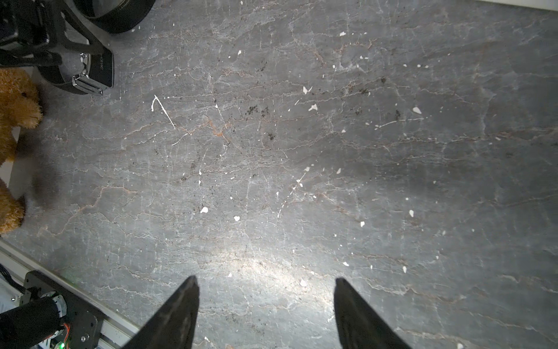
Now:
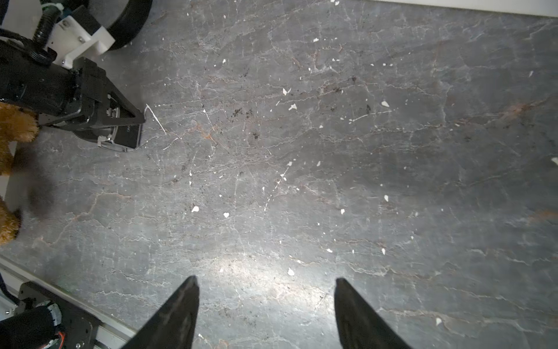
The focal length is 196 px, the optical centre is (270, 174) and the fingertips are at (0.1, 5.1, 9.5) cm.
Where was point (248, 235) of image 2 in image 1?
[259, 242]
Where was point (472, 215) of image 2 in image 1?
[507, 238]
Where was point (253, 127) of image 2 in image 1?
[269, 127]
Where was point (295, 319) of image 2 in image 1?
[306, 331]
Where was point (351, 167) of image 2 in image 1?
[374, 177]
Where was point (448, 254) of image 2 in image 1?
[476, 278]
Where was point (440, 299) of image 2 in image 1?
[463, 324]
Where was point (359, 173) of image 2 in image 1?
[383, 185]
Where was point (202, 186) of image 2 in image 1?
[212, 187]
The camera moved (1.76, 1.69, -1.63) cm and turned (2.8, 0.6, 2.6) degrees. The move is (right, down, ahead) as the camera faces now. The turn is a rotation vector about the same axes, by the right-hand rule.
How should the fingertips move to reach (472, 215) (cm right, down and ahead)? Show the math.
In image 1: (507, 238)
Lens distortion: small
Corrected for the turn = (507, 238) rotated by (-2.8, -0.6, -2.6) degrees = (509, 237)
Shift in x = 509 - 472 = 37 px
Pixels from centre = 509 - 270 = 239 px
Depth = (focal length · move right - pixels from centre · move ahead) / shift = (196 · 1.76 - 239 · (-1.63)) / 37 = (344.96 - (-389.57)) / 37 = 734.53 / 37 = 19.9 cm
Right of the camera ≈ 20.6 cm
Down from the camera ≈ 3.8 cm
From the fingertips = (right, down, depth) - fingertips = (20.6, 3.8, 19.9) - (0.1, 5.1, 9.5) = (20.5, -1.3, 10.4) cm
Between the fingers? no
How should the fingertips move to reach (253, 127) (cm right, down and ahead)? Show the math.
In image 1: (269, 127)
Lens distortion: small
Corrected for the turn = (269, 127) rotated by (-2.8, -0.6, -2.6) degrees = (265, 137)
Shift in x = 265 - 253 = 12 px
Pixels from centre = 265 - 270 = -5 px
Depth = (focal length · move right - pixels from centre · move ahead) / shift = (196 · 1.76 - (-5) · (-1.63)) / 12 = (344.96 - 8.15) / 12 = 336.81 / 12 = 28.1 cm
Right of the camera ≈ -2.5 cm
Down from the camera ≈ -6.3 cm
From the fingertips = (right, down, depth) - fingertips = (-2.5, -6.3, 28.1) - (0.1, 5.1, 9.5) = (-2.6, -11.4, 18.6) cm
Between the fingers? no
